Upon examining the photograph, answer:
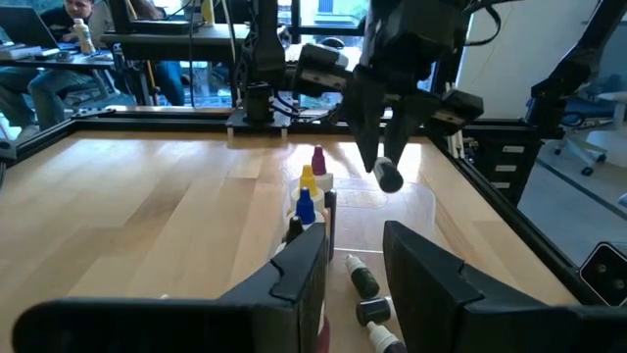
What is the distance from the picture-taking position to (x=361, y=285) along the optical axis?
0.282m

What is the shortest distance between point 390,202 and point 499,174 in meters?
0.401

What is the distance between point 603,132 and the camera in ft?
7.967

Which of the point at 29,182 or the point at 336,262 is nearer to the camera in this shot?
the point at 336,262

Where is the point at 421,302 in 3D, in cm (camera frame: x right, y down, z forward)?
(2.4, 2.8, 7.3)

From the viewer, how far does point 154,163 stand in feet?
1.695

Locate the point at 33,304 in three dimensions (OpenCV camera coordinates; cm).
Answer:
(-24.5, 10.8, 27.3)

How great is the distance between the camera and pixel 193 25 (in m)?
0.975

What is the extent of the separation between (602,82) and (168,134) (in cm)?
311.0

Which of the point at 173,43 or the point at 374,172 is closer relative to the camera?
the point at 374,172

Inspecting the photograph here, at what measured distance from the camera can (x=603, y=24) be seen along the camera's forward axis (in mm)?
550

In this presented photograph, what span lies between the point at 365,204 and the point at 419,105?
6.95 inches

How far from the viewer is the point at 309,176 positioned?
0.248m

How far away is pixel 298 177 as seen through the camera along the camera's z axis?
49.0cm

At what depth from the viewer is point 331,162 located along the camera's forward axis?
54.5 cm

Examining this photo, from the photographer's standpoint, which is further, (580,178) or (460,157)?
(580,178)

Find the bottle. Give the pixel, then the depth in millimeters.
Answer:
(388, 176), 249 millimeters

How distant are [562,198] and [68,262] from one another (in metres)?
2.561
